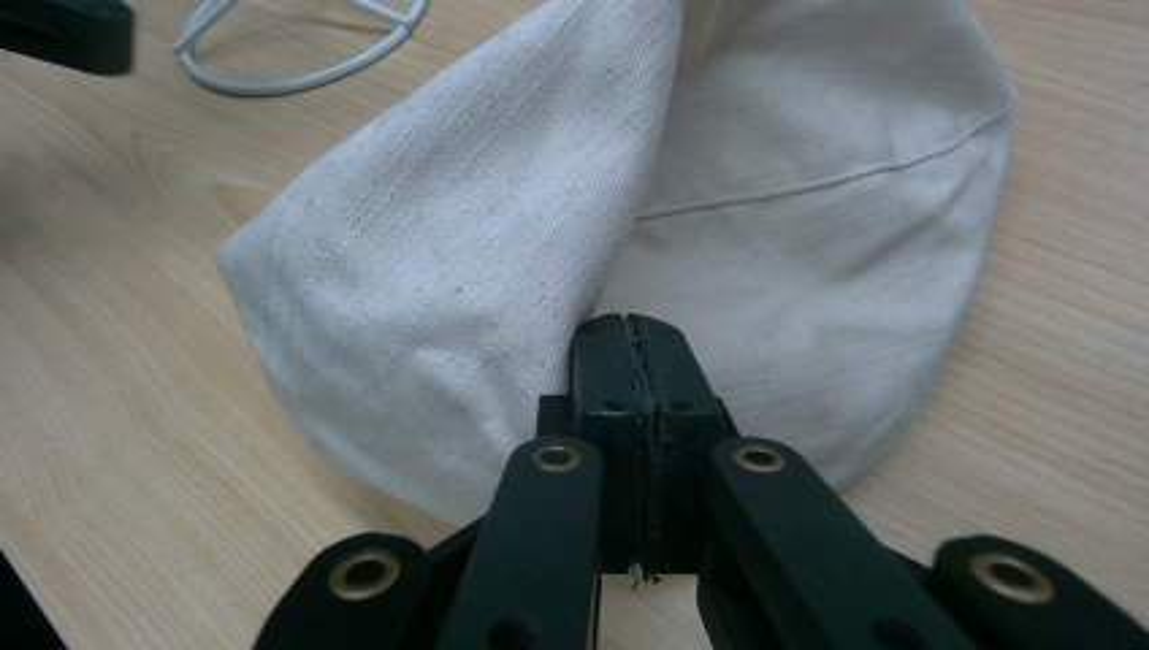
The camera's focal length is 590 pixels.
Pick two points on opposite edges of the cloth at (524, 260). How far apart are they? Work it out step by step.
Physical size ~ 22.8 cm
Endpoints: (225, 286), (989, 221)
Size in the image = sqrt((989 - 225)**2 + (286 - 221)**2) = 767 px
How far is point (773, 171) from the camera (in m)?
0.205
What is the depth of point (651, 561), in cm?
8.1
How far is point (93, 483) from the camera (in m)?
0.182
